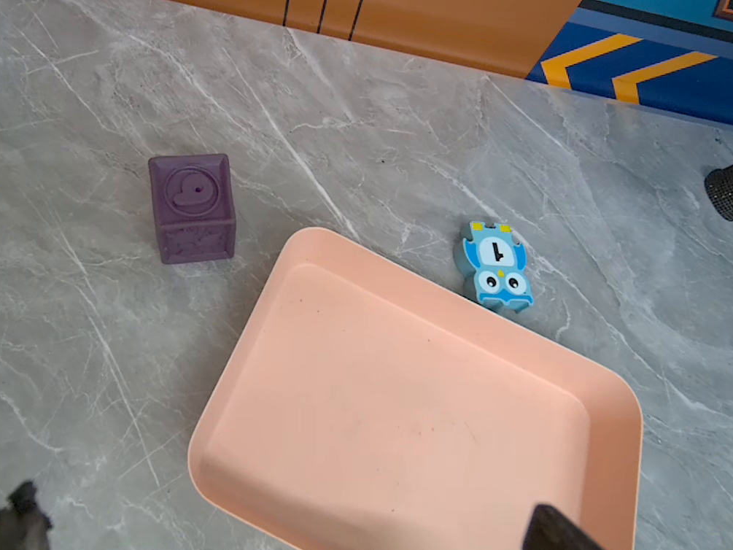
**Question:** distance camera the spot at pixel <220, 305>
A. 35 centimetres
B. 74 centimetres
**Answer:** A

**Question:** What depth would a depth sensor at the camera report for the spot at pixel <474, 483>?
A. 36 centimetres
B. 73 centimetres
**Answer:** A

**Question:** Looking at this photo, what's the depth of the spot at pixel <437, 158>?
A. 5 centimetres
B. 22 centimetres
C. 46 centimetres
D. 11 centimetres
**Answer:** C

**Question:** Please compare the spot at pixel <220, 465> and the spot at pixel <413, 195> and say which is nearer to the camera.
A. the spot at pixel <220, 465>
B. the spot at pixel <413, 195>
**Answer:** A

